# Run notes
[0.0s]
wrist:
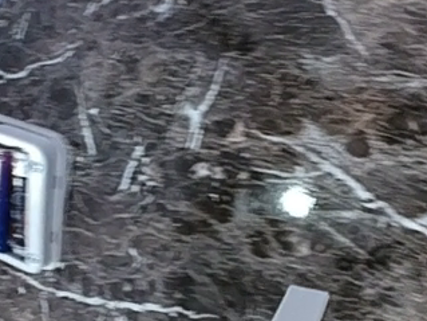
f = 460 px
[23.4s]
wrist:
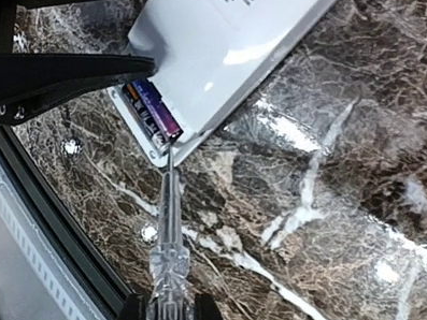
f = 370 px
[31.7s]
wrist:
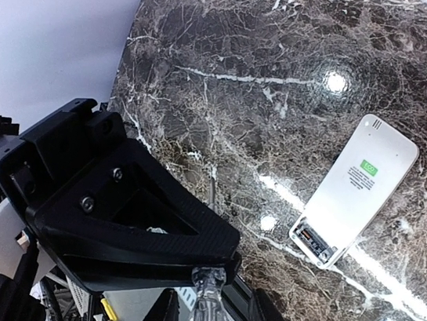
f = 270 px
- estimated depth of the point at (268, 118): 28 cm.
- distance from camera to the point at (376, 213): 19 cm.
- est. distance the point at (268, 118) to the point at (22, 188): 24 cm.
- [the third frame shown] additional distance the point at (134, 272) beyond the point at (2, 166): 2 cm.
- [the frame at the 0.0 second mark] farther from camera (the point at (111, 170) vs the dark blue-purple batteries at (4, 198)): The point at (111, 170).
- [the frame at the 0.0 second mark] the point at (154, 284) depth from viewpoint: 32 cm.
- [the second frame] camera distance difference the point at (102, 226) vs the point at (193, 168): 6 cm.
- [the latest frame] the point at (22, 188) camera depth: 10 cm.
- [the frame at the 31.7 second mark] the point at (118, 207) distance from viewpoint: 12 cm.
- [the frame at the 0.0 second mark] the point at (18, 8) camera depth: 58 cm.
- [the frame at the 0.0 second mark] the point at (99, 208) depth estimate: 37 cm.
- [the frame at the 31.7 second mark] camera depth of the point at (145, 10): 52 cm.
